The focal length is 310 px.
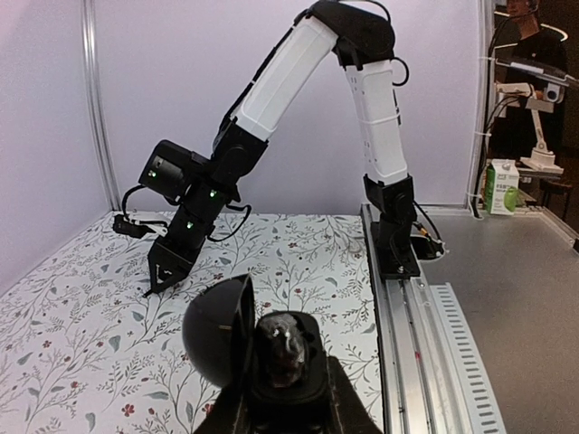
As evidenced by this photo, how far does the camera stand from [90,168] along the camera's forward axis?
0.756 metres

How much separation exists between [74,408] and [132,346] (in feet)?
0.403

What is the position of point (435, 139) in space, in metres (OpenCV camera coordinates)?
(0.354, -0.174, 0.664)

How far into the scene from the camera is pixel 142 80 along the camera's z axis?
2.336 feet

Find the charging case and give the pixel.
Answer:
(272,353)

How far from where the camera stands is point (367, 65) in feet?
1.251

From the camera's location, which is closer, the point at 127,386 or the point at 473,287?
the point at 127,386

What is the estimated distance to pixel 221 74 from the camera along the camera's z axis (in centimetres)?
68.2

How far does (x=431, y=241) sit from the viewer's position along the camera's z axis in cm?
56.2

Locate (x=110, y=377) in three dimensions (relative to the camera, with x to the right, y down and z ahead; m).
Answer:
(-0.222, 0.207, 0.307)

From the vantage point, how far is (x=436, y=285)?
1.475 ft

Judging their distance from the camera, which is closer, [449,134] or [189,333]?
[189,333]

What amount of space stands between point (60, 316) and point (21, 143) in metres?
0.417

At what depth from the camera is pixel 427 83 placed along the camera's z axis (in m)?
0.614

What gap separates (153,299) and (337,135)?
528 mm

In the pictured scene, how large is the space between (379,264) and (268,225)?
277 millimetres

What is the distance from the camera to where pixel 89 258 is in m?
0.574

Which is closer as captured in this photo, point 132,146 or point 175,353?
point 175,353
